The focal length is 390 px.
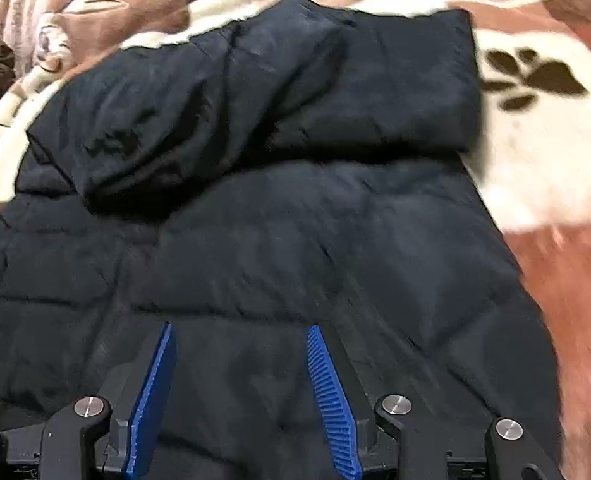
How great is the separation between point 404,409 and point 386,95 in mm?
240

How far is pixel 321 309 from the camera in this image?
0.199m

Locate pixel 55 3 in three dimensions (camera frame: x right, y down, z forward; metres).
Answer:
(-0.472, -0.492, 0.575)

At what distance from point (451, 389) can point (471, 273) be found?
6.3cm

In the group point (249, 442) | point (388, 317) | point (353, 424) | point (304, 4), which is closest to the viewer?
point (353, 424)

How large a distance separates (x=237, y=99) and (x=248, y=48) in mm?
55

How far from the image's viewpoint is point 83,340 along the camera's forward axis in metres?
0.224

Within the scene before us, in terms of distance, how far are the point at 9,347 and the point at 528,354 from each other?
0.330 m

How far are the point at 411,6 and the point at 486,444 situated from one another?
557 millimetres

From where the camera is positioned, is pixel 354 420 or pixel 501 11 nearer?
pixel 354 420

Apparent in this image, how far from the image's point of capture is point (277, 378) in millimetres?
180

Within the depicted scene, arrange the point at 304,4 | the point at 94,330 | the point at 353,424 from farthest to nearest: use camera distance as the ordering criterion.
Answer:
the point at 304,4 > the point at 94,330 > the point at 353,424

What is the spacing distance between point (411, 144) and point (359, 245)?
9.0 centimetres

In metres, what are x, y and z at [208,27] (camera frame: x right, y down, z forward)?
(-0.132, -0.350, 0.561)

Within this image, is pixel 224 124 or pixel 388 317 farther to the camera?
pixel 224 124

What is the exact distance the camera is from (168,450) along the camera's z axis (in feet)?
0.539

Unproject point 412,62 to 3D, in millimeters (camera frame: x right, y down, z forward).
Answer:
(97, -139, 277)

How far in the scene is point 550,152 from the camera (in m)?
0.267

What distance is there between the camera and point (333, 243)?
0.737 feet

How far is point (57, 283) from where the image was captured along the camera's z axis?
258 mm

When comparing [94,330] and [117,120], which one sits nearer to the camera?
[94,330]

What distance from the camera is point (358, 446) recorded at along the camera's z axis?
0.070 m

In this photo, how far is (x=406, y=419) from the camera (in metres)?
0.074
